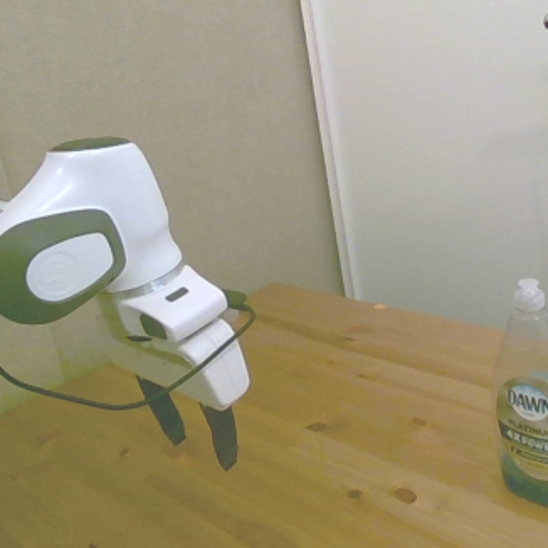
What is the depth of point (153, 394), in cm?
70.2
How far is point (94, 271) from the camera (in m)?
0.54
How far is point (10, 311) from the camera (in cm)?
50.8
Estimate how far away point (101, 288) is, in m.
0.55
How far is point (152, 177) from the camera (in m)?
0.60
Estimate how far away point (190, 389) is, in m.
0.62
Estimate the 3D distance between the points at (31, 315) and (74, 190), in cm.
10.4
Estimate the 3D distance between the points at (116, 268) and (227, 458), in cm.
24.2
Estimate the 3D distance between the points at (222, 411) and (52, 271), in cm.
22.4
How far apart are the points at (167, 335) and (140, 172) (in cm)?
14.5
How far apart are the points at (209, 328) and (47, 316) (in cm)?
13.5
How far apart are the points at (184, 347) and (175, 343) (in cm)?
1.1
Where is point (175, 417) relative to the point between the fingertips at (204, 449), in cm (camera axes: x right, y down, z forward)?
-3.6, -2.9, 1.7
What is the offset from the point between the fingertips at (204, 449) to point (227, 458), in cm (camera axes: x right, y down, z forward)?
3.3, -0.5, -3.7
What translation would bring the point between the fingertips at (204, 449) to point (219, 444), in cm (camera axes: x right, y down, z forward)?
2.8, -2.4, -5.2
